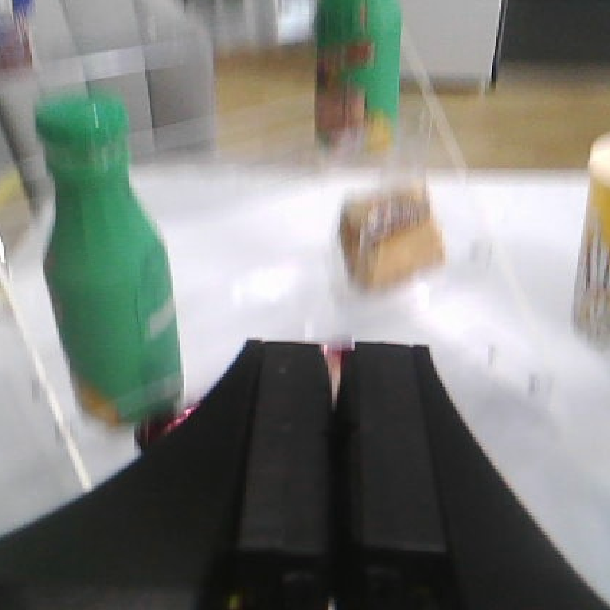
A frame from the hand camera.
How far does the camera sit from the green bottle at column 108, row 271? Approximately 366 mm
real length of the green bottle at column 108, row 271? Approximately 188 mm
